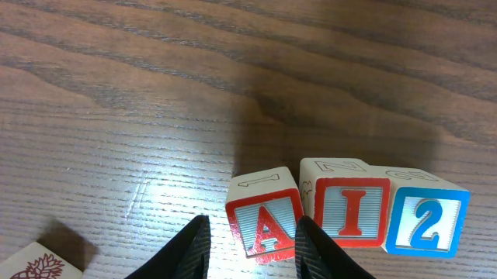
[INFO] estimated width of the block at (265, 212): 1.1 inches
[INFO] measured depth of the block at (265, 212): 3.8 inches
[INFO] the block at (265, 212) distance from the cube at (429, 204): 2.5 inches
